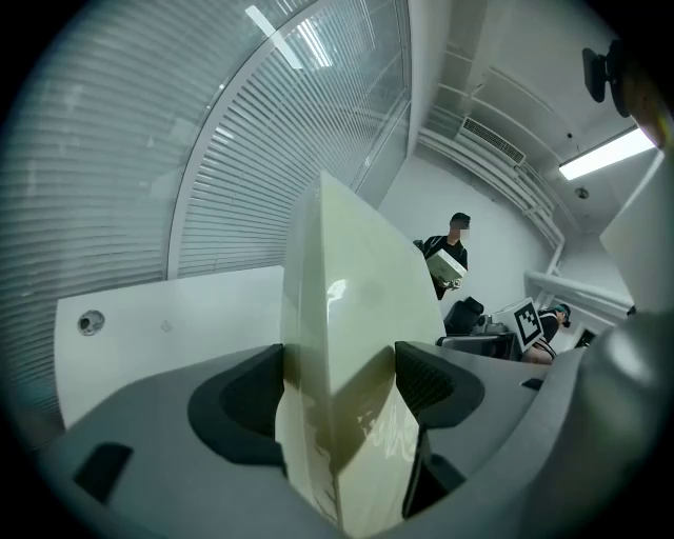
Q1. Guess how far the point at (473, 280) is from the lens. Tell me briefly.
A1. Its depth is about 2047 millimeters.

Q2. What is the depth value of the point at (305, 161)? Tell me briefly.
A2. About 567 millimeters.

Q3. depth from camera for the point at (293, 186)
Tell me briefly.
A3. Its depth is about 599 millimeters.

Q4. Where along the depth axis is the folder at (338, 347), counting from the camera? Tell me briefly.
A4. That's 72 millimeters.

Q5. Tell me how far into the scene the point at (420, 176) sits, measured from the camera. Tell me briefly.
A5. Roughly 2085 millimeters from the viewpoint.

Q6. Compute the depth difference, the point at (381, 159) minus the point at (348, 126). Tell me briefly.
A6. The point at (381, 159) is farther by 582 millimeters.

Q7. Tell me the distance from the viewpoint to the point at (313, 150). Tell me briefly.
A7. Its depth is about 557 millimeters.

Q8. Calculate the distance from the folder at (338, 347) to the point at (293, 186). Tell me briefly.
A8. Best guess: 668 millimeters.

